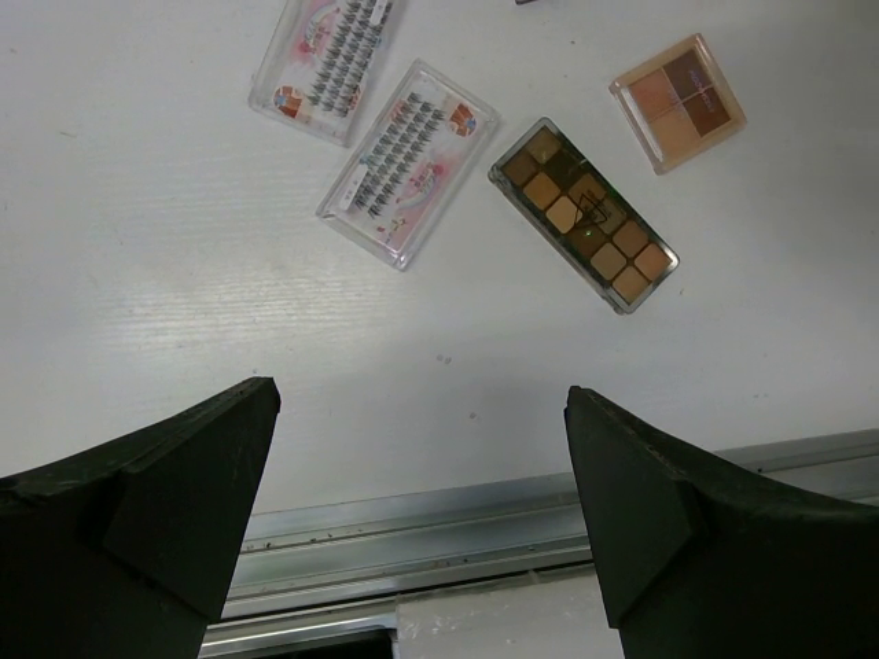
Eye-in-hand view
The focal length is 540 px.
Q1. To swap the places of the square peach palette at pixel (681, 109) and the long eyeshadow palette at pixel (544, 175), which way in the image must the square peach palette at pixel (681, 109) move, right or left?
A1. Left

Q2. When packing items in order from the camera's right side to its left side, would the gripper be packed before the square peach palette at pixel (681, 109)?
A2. No

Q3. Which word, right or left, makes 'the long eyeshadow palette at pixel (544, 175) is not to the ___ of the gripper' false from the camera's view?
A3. Right

